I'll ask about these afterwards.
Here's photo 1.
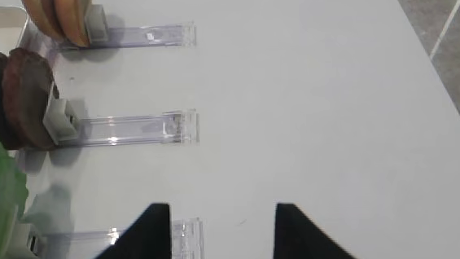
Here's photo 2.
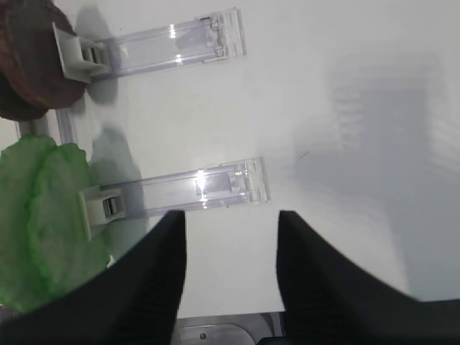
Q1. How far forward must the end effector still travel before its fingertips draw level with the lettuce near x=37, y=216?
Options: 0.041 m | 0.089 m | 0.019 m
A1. 0.089 m

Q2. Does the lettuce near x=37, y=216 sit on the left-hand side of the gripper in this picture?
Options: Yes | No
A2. Yes

